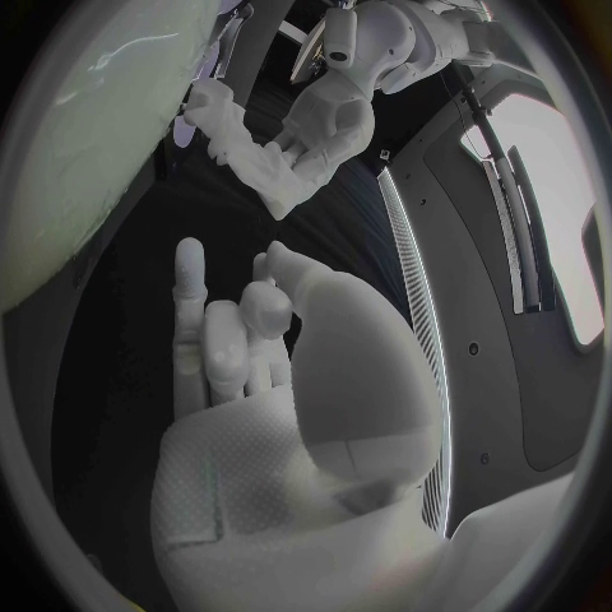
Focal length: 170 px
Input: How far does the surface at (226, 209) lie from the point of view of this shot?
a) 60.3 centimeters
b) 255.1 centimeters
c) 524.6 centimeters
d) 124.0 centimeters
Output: a
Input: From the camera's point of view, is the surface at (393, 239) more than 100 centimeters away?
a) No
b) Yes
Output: b
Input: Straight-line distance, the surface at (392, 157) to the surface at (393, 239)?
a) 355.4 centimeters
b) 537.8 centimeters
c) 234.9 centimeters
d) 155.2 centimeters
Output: d
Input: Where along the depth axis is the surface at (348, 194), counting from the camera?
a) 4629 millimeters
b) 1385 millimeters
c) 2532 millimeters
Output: b
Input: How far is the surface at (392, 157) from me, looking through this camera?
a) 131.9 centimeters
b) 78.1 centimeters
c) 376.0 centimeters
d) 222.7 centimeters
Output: d
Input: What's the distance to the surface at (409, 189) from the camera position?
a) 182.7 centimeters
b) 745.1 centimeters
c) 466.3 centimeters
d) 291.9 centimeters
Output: a
